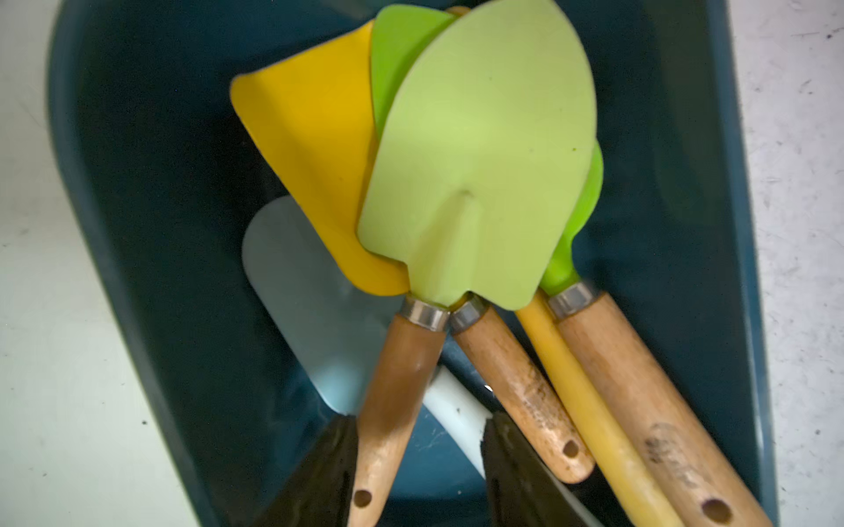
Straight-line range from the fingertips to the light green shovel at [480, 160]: 8.7cm.
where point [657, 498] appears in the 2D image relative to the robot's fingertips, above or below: Below.
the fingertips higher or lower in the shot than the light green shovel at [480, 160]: Lower.
